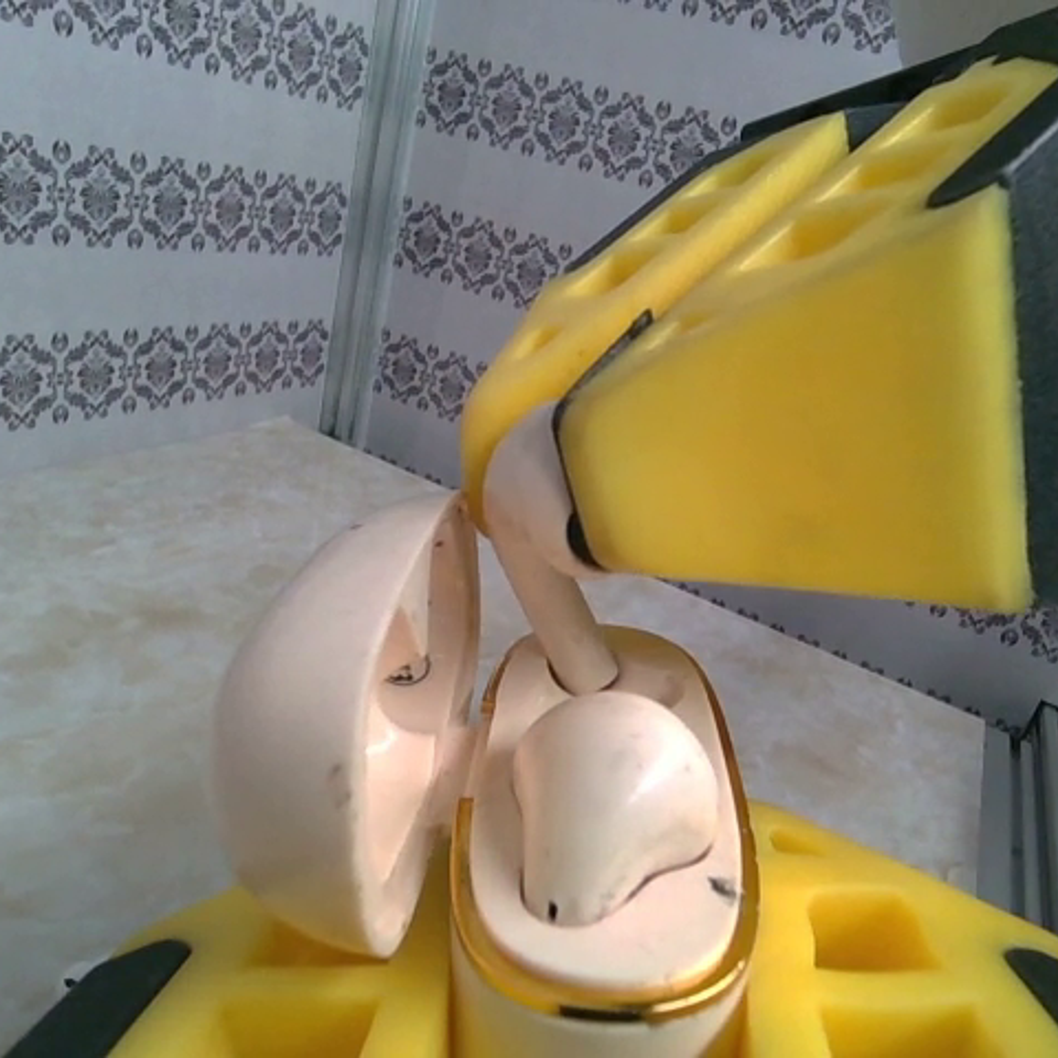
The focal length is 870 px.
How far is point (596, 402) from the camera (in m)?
0.071
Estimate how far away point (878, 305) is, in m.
0.066
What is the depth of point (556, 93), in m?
0.760
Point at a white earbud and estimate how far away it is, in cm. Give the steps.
Position in the image: (613, 776)
Edge pixels: (608, 694), (625, 902)
Span in pixels = sqrt((625 - 608)**2 + (902 - 694)**2) = 209 px
Actual span ~ 1.7 cm
Distance = focal length * actual span / span in pixels = 870 * 1.7 / 209 = 7.1 cm
